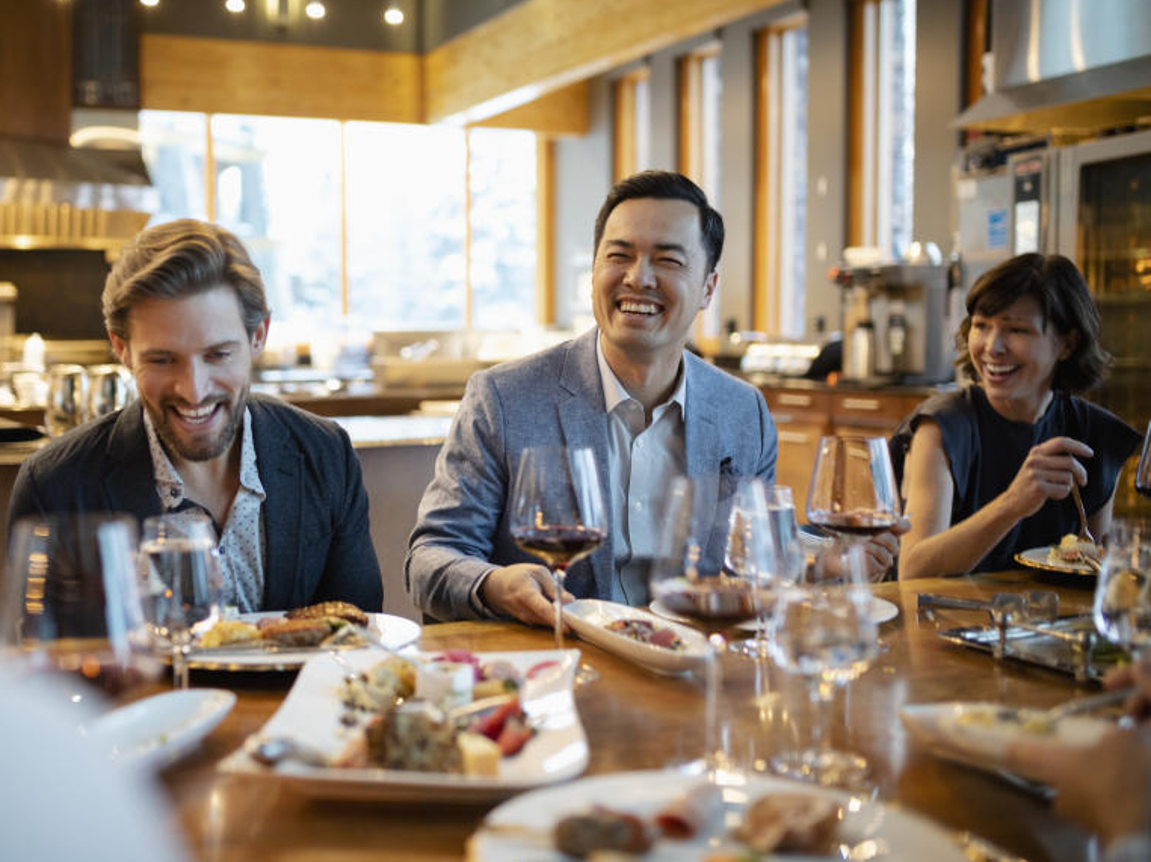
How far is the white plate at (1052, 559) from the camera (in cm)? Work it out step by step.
Edge pixels: (1015, 555), (1099, 562)
Physical size ~ 14.3 cm
Size in pixels = sqrt((1099 - 1015)**2 + (562 - 555)**2) = 84 px
Focal length ~ 1180 px
Distance = focal length * physical size / size in pixels = 1180 * 14.3 / 84 = 200.9 cm
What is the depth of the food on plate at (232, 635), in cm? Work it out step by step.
Edge pixels: (199, 637), (260, 633)
Physical size ~ 7.5 cm
Size in pixels = sqrt((260 - 199)**2 + (637 - 633)**2) = 61 px
Distance = focal length * physical size / size in pixels = 1180 * 7.5 / 61 = 145.1 cm
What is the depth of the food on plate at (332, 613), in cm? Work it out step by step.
Edge pixels: (285, 613), (368, 621)
Physical size ~ 11.2 cm
Size in pixels = sqrt((368 - 285)**2 + (621 - 613)**2) = 83 px
Distance = focal length * physical size / size in pixels = 1180 * 11.2 / 83 = 159.2 cm
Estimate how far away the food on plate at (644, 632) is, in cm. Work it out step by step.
Edge pixels: (606, 625), (682, 645)
Physical size ~ 10.0 cm
Size in pixels = sqrt((682 - 606)**2 + (645 - 625)**2) = 79 px
Distance = focal length * physical size / size in pixels = 1180 * 10.0 / 79 = 149.4 cm
